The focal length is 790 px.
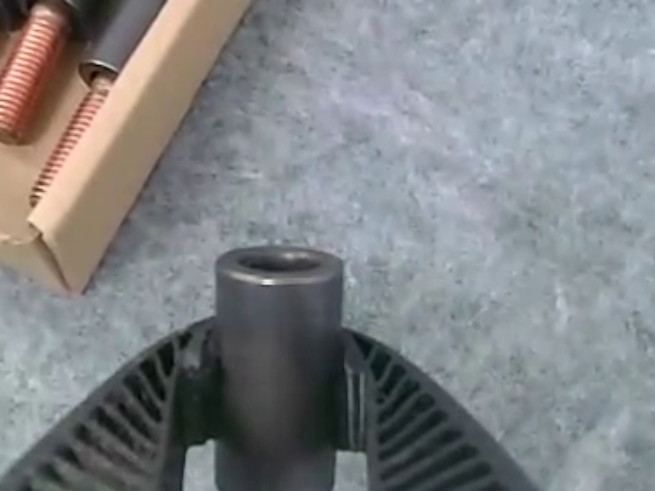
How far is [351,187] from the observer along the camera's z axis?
0.606 ft

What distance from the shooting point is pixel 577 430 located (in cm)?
17.0

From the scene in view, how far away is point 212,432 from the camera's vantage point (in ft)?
0.41

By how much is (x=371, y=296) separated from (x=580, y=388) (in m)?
0.05

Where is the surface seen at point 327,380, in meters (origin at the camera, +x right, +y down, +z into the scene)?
(0.000, 0.021, 0.121)

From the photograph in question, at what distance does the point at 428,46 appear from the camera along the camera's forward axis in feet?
0.68

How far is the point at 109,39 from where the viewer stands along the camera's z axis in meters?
0.18

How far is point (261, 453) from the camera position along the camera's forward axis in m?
0.12

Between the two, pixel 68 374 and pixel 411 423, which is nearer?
pixel 411 423

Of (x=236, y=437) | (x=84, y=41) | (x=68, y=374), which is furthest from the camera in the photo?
(x=84, y=41)

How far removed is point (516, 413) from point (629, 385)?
27 mm

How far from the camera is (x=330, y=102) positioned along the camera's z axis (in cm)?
19.5

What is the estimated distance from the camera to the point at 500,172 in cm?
19.1

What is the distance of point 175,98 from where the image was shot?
6.70 inches

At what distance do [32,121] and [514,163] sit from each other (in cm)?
11.6

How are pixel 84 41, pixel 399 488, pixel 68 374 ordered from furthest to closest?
1. pixel 84 41
2. pixel 68 374
3. pixel 399 488

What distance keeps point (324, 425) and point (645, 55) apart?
0.499 feet

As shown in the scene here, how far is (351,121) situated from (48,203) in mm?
81

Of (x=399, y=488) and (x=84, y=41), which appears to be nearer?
(x=399, y=488)

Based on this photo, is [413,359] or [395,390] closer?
[395,390]

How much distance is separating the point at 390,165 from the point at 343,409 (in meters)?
0.08

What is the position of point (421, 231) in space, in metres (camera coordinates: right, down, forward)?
(0.022, -0.003, 0.182)

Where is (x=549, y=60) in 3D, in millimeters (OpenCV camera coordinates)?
(60, -50, 212)
